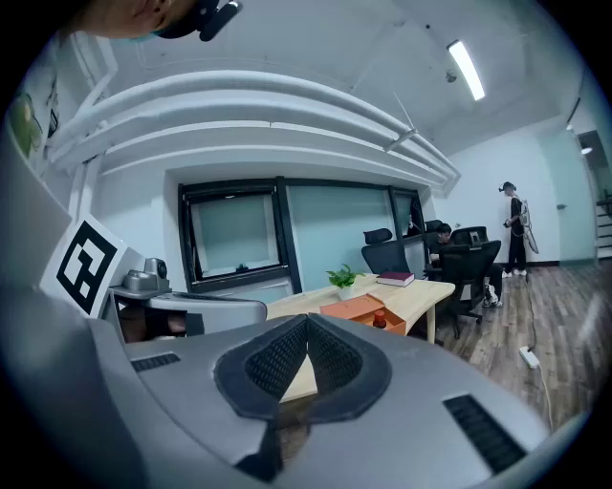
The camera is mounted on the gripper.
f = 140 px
the spot at [351, 309] depth value = 0.55 meters
farther from camera (the spot at [191, 311] vs the spot at [350, 254]) = The spot at [350, 254]
sensor-to-spot at [307, 252] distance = 1.48 meters
Distance (the spot at [191, 311], the spot at [307, 252]) = 1.40 meters
more remote of the spot at [395, 219] and the spot at [342, 145] = The spot at [395, 219]
the spot at [416, 206] observed depth = 2.34 meters
